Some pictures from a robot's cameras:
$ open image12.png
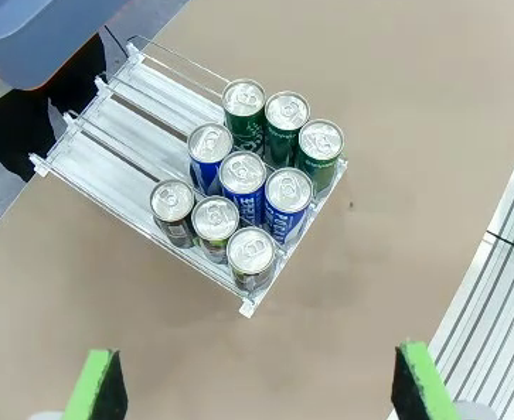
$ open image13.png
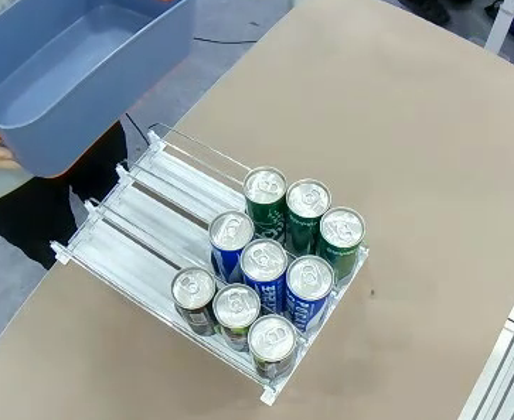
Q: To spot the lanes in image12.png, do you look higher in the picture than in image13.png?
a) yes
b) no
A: a
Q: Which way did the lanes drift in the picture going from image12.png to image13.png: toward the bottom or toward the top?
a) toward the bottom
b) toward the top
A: a
